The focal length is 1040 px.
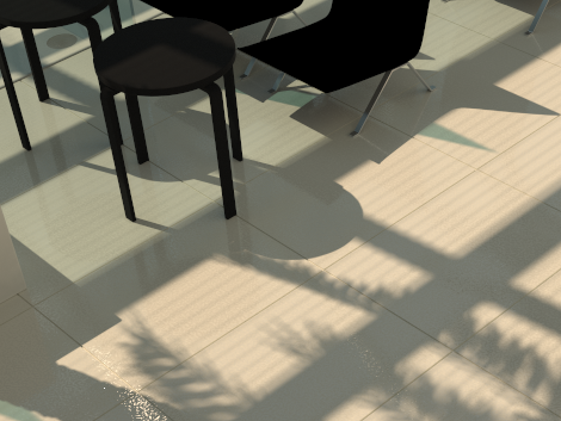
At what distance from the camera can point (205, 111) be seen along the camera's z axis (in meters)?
6.31

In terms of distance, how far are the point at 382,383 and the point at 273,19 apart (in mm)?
2864

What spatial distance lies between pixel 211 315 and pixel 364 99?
1.99 meters

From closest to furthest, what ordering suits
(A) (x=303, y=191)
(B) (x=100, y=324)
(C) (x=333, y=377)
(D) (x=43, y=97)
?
1. (C) (x=333, y=377)
2. (B) (x=100, y=324)
3. (A) (x=303, y=191)
4. (D) (x=43, y=97)

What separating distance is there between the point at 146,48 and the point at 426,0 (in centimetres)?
164

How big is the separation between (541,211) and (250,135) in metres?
1.71

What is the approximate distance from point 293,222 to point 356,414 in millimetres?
1375

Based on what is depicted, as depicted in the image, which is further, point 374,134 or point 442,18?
point 442,18

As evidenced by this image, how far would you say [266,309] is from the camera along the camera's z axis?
4869mm

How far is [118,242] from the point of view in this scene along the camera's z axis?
535 cm

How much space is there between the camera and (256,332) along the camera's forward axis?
4744 mm

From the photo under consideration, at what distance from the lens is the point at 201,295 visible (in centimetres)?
498

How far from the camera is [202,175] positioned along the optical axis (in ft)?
19.0

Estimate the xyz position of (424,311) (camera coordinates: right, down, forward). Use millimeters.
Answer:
(661, 461, 4785)

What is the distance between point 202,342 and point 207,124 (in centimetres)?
182

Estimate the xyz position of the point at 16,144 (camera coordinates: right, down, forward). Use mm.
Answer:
(-1496, -352, 6147)

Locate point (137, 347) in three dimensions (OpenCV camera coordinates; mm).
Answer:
(-648, 616, 4713)

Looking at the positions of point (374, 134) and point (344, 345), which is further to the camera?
point (374, 134)

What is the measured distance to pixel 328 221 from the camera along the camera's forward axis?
17.7ft

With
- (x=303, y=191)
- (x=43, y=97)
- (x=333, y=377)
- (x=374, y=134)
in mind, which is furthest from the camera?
(x=43, y=97)

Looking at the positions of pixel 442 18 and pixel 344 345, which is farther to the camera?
pixel 442 18

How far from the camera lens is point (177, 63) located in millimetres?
5150

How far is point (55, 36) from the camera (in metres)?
6.80
